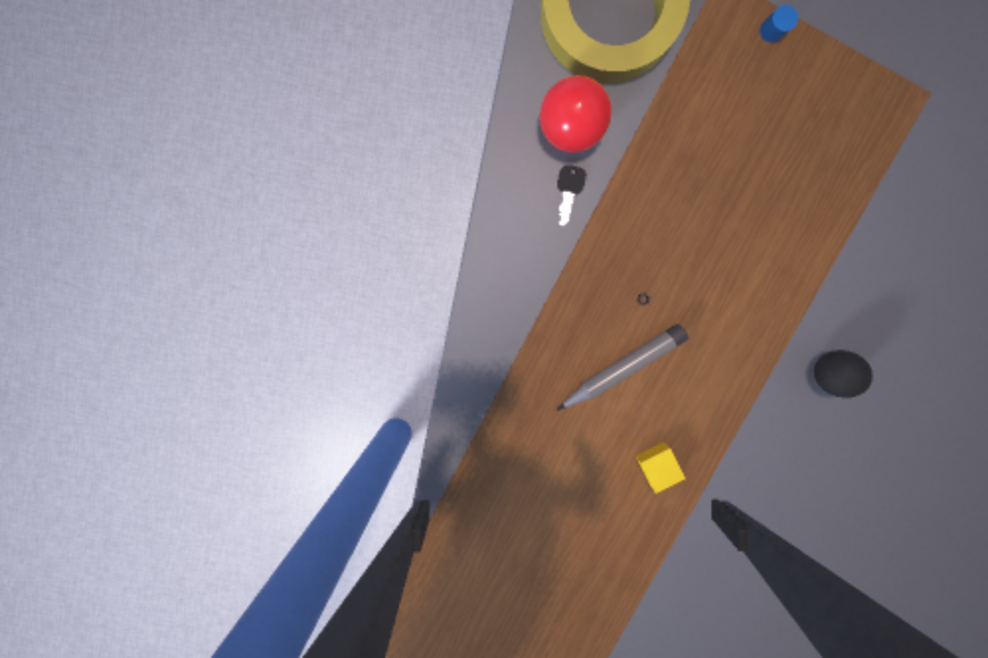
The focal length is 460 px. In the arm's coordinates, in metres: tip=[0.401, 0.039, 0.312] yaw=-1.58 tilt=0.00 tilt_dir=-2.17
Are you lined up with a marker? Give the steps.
Marker: at (627, 366)
Going straight down, the gripper lands at: (524, 351)
Offset right in the picture ≈ 0.086 m
Offset up in the picture ≈ -0.010 m
Picture right, in the arm's axes = (cos(yaw), sin(yaw)) = (cos(-1.58), sin(-1.58)) = (-0.009, -1.000)
Picture up, in the arm's axes = (-sin(yaw), cos(yaw)) = (1.000, -0.009)
Move = offset right × picture right + offset up × picture up = 0.086 × (-0.009, -1.000) + (-0.010) × (1.000, -0.009) = (-0.011, -0.086) m
Goal = tip + move = (0.401, 0.039) + (-0.011, -0.086) = (0.390, -0.047) m
Distance to move = √((-0.011)² + (-0.086)²) = 0.087 m
Lined up (within 0.02 m)? 0.087 ≥ 0.02, so no
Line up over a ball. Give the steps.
Ball: at (576, 113)
Going straight down, the gripper lands at: (524, 351)
Offset right in the picture ≈ 0.034 m
Offset up in the picture ≈ 0.185 m
Picture right, in the arm's axes = (cos(yaw), sin(yaw)) = (cos(-1.58), sin(-1.58)) = (-0.009, -1.000)
Picture up, in the arm's axes = (-sin(yaw), cos(yaw)) = (1.000, -0.009)
Move = offset right × picture right + offset up × picture up = 0.034 × (-0.009, -1.000) + 0.185 × (1.000, -0.009) = (0.185, -0.036) m
Goal = tip + move = (0.401, 0.039) + (0.185, -0.036) = (0.586, 0.003) m
Distance to move = √(0.185² + (-0.036)²) = 0.188 m
Lined up before moving (within 0.02 m)? 0.188 ≥ 0.02, so no
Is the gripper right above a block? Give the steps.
Block: at (660, 467)
Going straight down, the gripper lands at: (524, 351)
Offset right in the picture ≈ 0.117 m
Offset up in the picture ≈ -0.098 m
Picture right, in the arm's axes = (cos(yaw), sin(yaw)) = (cos(-1.58), sin(-1.58)) = (-0.009, -1.000)
Picture up, in the arm's axes = (-sin(yaw), cos(yaw)) = (1.000, -0.009)
Move = offset right × picture right + offset up × picture up = 0.117 × (-0.009, -1.000) + (-0.098) × (1.000, -0.009) = (-0.099, -0.116) m
Goal = tip + move = (0.401, 0.039) + (-0.099, -0.116) = (0.302, -0.077) m
Distance to move = √((-0.099)² + (-0.116)²) = 0.153 m
Lined up (within 0.02 m)? 0.153 ≥ 0.02, so no
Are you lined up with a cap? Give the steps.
Cap: at (779, 22)
Going straight down, the gripper lands at: (524, 351)
Offset right in the picture ≈ 0.201 m
Offset up in the picture ≈ 0.267 m
Picture right, in the arm's axes = (cos(yaw), sin(yaw)) = (cos(-1.58), sin(-1.58)) = (-0.009, -1.000)
Picture up, in the arm's axes = (-sin(yaw), cos(yaw)) = (1.000, -0.009)
Move = offset right × picture right + offset up × picture up = 0.201 × (-0.009, -1.000) + 0.267 × (1.000, -0.009) = (0.265, -0.203) m
Goal = tip + move = (0.401, 0.039) + (0.265, -0.203) = (0.666, -0.164) m
Distance to move = √(0.265² + (-0.203)²) = 0.334 m
Lined up (within 0.02 m)? 0.334 ≥ 0.02, so no
